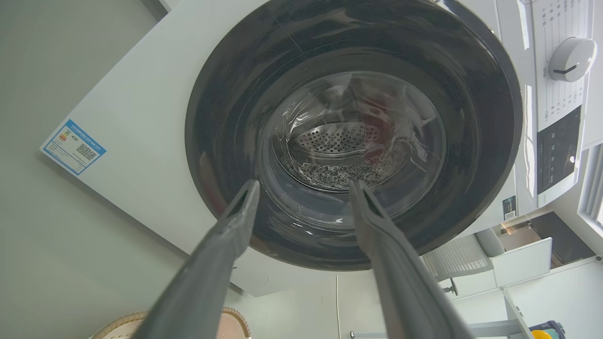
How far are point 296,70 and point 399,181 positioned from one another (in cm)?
26.9

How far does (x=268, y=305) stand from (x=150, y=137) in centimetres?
71.6

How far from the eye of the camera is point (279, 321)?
86.3cm

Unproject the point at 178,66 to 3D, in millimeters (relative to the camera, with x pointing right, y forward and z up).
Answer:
(-164, 299, 150)

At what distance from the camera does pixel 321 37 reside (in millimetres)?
264

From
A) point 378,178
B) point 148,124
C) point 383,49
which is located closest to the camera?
point 383,49

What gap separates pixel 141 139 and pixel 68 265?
10.73 inches

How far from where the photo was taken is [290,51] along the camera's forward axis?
0.272 meters

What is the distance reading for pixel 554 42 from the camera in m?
0.287

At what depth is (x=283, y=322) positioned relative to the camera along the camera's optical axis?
877 mm

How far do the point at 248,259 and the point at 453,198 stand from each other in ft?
1.436

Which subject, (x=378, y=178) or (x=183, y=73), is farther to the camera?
(x=378, y=178)

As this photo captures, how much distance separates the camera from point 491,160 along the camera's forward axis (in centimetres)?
32.9

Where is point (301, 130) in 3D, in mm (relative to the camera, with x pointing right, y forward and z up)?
(-2, 377, 80)

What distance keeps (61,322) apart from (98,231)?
0.550ft

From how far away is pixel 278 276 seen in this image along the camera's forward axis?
587 mm

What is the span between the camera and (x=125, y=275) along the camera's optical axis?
0.468 meters

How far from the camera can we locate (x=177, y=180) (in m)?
0.407

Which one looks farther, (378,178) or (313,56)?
(378,178)

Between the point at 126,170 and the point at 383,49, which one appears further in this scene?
the point at 126,170

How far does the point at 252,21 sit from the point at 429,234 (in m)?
0.451

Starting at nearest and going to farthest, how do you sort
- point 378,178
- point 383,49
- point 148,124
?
1. point 383,49
2. point 148,124
3. point 378,178

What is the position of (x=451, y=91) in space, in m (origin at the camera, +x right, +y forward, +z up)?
(0.189, 0.290, 0.113)
